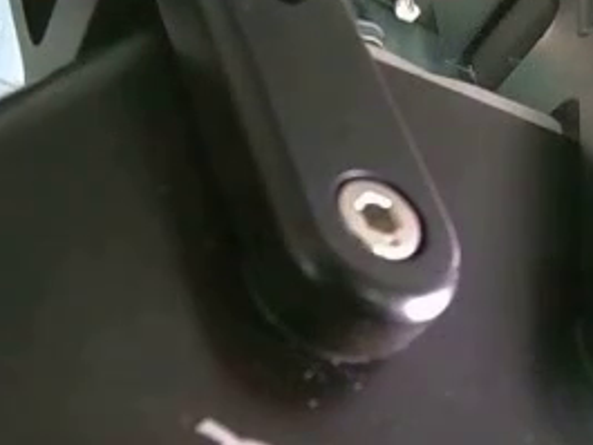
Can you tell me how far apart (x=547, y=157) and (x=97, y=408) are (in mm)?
62

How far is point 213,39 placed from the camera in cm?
8.2

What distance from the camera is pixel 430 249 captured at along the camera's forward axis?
7.5 centimetres

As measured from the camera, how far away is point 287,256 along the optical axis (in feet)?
0.23

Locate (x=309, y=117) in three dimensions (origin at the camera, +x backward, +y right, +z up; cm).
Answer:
(-7.9, 0.1, 0.9)

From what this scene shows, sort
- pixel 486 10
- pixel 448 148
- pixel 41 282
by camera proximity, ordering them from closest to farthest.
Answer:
1. pixel 41 282
2. pixel 448 148
3. pixel 486 10

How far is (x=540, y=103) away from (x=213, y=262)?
6.8cm

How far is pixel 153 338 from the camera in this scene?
69 mm

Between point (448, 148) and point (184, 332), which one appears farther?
point (448, 148)

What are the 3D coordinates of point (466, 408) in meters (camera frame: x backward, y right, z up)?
(-0.076, 0.015, -0.016)

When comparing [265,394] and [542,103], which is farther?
[542,103]

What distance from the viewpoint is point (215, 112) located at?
0.08 metres

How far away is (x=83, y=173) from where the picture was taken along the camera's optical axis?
7.5cm

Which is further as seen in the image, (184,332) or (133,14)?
(133,14)

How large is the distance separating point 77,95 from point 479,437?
0.05 meters

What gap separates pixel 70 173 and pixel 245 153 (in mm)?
14

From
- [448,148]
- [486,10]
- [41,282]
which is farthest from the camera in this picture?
[486,10]

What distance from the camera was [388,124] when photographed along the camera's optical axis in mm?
83

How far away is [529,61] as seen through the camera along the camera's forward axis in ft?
0.44

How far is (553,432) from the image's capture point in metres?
0.08

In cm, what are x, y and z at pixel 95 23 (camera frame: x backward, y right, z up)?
(-10.8, -2.4, 2.3)

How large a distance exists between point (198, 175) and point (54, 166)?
1.2 cm
